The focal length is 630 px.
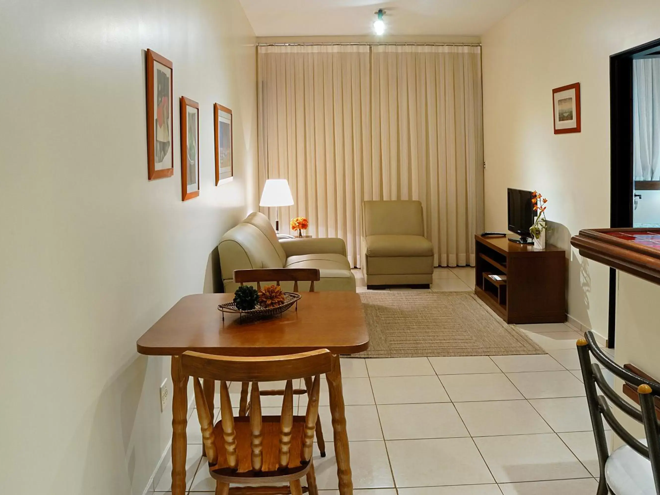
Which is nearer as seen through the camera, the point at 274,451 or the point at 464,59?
the point at 274,451

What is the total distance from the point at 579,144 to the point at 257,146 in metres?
3.95

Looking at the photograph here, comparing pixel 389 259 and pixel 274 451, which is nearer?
pixel 274 451

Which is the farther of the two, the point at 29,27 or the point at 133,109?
the point at 133,109

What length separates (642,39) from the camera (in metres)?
3.92

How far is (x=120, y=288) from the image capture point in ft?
7.64

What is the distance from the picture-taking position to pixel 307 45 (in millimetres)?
7609

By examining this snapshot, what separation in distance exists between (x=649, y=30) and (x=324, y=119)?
4.42 m

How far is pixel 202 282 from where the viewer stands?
3971 millimetres

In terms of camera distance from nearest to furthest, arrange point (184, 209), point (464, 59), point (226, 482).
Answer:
point (226, 482) → point (184, 209) → point (464, 59)

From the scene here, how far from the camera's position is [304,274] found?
321cm

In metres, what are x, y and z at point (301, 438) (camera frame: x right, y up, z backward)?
(-0.10, -0.66, -2.16)

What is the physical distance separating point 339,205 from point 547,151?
2964 millimetres

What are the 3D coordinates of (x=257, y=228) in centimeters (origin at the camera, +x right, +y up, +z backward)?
(-61, 16, -529)

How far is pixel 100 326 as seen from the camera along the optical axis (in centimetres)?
212

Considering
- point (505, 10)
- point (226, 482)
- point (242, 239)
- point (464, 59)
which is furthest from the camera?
point (464, 59)

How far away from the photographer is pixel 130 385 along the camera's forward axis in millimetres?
2439

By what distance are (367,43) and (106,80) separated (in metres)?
5.86

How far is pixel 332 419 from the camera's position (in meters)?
2.14

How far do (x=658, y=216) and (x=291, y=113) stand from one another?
14.0 feet

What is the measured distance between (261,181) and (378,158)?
1479mm

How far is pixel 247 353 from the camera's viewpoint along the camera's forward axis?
7.04 feet

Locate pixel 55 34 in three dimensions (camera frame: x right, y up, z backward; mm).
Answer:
(-769, 599, -1780)
